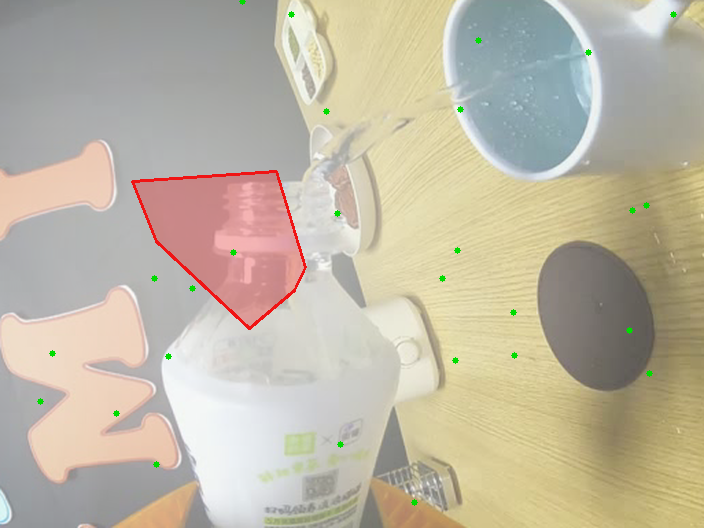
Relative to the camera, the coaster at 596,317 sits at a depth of 10.3 inches.
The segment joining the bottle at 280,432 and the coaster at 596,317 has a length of 9.7 inches.
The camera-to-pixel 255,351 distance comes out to 3.6 inches.
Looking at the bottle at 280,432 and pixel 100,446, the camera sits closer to the bottle at 280,432.
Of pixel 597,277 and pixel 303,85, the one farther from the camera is pixel 303,85.
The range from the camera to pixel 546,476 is 13.0 inches.
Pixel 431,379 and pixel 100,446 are 22.6 inches apart.
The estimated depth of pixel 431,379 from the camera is 18.8 inches.
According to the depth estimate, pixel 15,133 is 28.3 inches from the camera.
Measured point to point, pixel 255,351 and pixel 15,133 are 38.9 inches apart.
